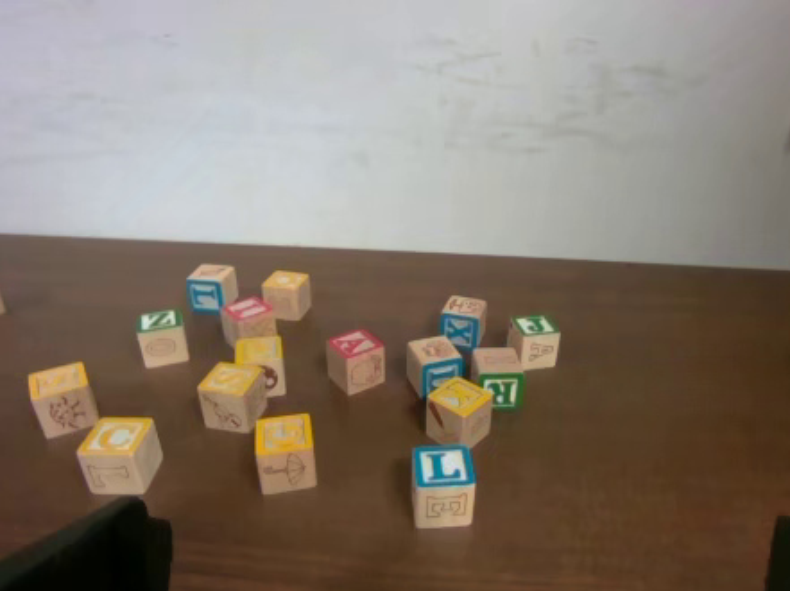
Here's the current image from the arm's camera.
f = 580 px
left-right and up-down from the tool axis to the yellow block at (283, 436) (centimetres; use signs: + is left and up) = (9, -12)
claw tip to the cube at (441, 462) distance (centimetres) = 22
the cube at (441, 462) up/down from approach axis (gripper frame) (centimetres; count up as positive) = -13
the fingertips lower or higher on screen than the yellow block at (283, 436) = lower
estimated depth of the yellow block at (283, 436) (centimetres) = 32
